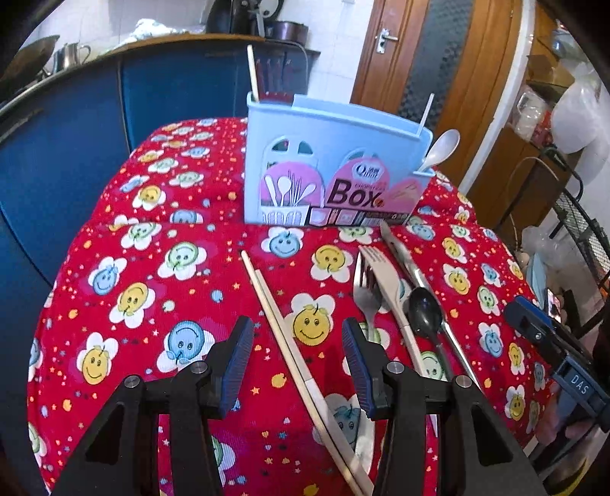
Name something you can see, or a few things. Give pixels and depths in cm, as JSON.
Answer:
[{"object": "red smiley-flower tablecloth", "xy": [183, 213], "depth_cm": 22.0}, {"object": "beige fork", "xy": [392, 290], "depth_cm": 17.1}, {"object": "white spoon", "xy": [442, 149], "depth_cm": 20.5}, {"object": "light-blue utensil box", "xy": [324, 153], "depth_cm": 16.6}, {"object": "black spoon", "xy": [424, 310], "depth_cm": 16.0}, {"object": "thin white stick", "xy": [426, 113], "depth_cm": 19.6}]

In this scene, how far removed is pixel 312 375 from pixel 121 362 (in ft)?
0.421

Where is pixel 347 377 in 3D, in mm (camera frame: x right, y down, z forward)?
(30, 73, 134)

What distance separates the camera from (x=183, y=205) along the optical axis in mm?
229

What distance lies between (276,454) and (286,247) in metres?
0.153

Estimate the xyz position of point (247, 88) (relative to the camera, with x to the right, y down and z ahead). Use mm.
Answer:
(-212, -703, 752)

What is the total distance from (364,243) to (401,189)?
0.066m

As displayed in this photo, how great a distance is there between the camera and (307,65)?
102.7cm

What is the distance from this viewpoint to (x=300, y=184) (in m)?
0.183

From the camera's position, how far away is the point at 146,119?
442mm

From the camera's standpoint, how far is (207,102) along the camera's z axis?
2.016 ft

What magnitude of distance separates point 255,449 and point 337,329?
96 millimetres

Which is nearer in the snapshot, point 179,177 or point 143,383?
point 143,383

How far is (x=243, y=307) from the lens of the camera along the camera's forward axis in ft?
0.513

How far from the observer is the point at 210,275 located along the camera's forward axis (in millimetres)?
167

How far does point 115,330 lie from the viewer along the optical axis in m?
0.124

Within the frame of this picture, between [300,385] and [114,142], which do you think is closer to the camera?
[300,385]

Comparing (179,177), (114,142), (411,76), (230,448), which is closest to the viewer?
(230,448)
